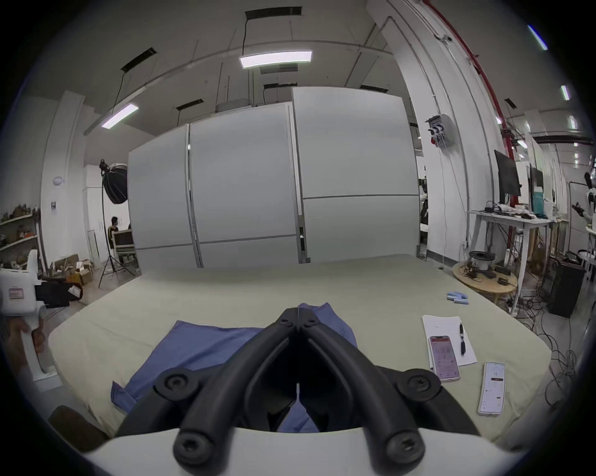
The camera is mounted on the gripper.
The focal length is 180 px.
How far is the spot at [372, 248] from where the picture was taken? 1556 millimetres
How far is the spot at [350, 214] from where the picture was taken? 1498 millimetres
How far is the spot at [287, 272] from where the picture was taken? 1017 millimetres
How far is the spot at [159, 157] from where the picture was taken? 1356 millimetres
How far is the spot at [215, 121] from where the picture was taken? 1331 millimetres
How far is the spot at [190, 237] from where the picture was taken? 1514 millimetres
